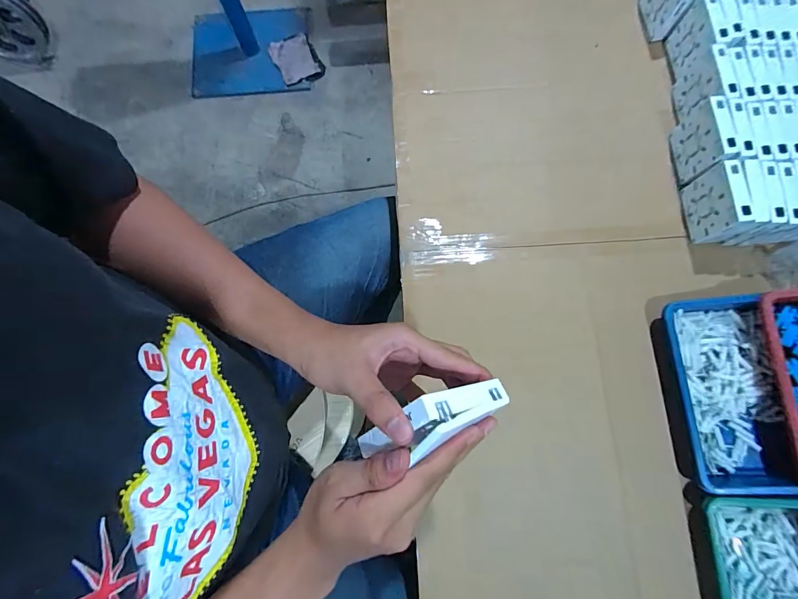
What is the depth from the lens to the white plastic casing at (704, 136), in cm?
56.1
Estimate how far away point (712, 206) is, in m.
0.520
